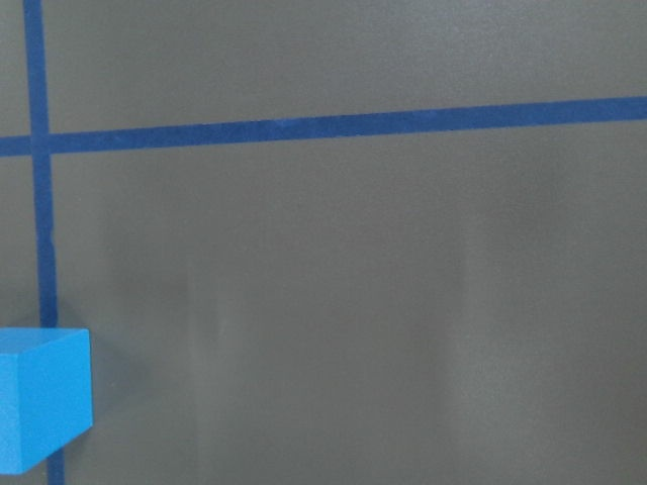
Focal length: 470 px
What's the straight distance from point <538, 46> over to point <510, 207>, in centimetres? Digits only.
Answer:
7
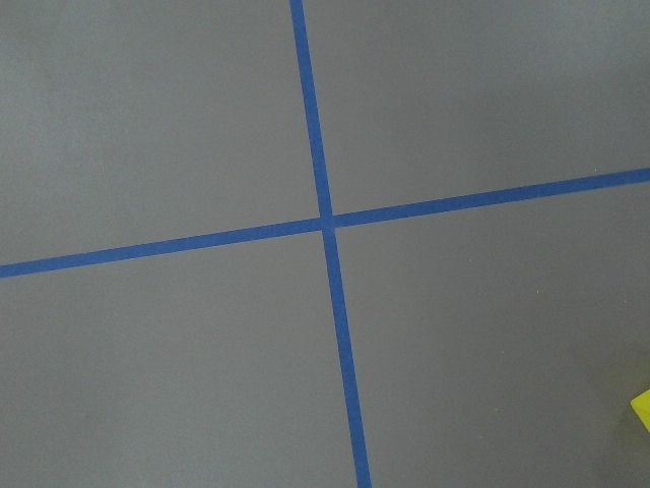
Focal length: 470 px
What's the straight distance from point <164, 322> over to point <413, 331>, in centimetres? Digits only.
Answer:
19
